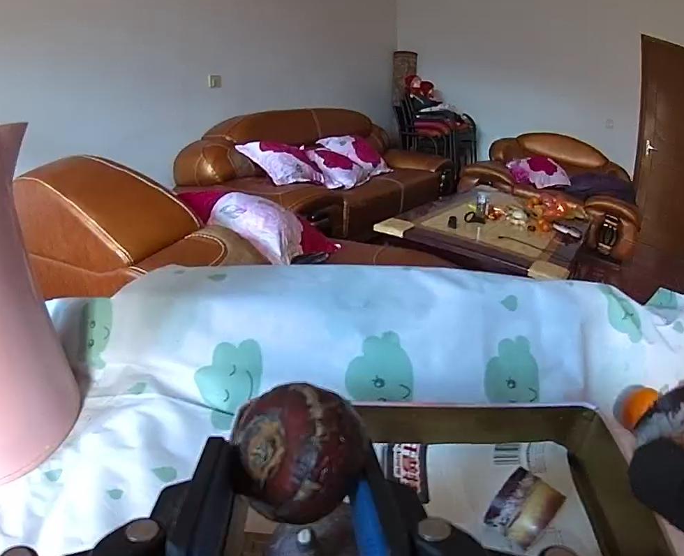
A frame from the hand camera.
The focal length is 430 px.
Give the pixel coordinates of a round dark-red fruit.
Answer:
(300, 458)
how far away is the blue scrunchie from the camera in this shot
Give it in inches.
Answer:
There isn't a blue scrunchie in this view.
